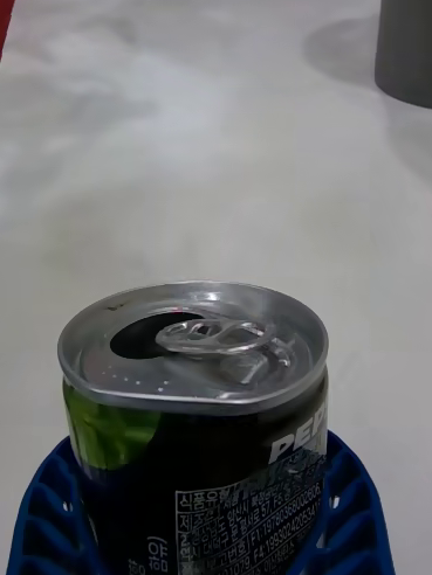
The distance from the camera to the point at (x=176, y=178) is 15.6 inches.
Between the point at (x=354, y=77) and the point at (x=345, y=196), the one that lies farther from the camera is the point at (x=354, y=77).
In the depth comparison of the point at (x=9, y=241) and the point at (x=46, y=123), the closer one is the point at (x=9, y=241).
